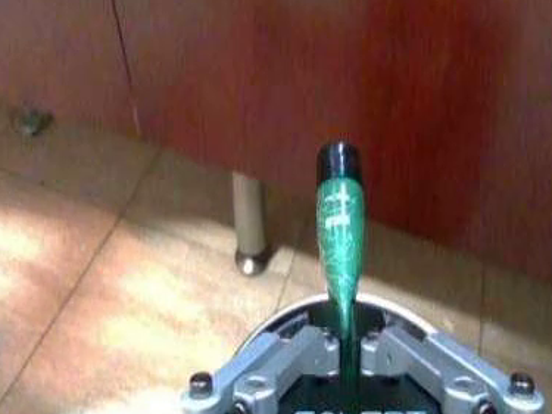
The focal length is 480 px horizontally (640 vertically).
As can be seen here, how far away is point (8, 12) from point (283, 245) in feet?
1.500

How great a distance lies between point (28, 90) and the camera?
0.673m

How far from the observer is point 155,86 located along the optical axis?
1.907 ft

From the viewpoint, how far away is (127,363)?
27.85 inches

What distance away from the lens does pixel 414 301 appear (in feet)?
2.433

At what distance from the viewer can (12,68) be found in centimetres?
65.9

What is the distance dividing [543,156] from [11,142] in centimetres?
91.0

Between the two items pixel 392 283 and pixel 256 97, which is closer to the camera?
pixel 256 97

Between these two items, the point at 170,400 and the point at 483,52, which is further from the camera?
the point at 170,400

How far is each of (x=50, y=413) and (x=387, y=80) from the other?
21.44 inches

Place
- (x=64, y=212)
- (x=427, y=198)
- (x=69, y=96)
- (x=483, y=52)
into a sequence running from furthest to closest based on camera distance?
(x=64, y=212) > (x=69, y=96) > (x=427, y=198) > (x=483, y=52)

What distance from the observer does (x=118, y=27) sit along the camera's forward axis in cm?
55.1

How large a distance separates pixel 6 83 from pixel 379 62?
520mm

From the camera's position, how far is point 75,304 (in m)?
0.759

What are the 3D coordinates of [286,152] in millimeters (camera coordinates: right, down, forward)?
(13, -48, 561)

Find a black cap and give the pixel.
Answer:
(339, 161)

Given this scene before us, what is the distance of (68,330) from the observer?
736mm

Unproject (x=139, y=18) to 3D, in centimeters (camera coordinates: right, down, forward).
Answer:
(-14.9, -15.6, 53.2)
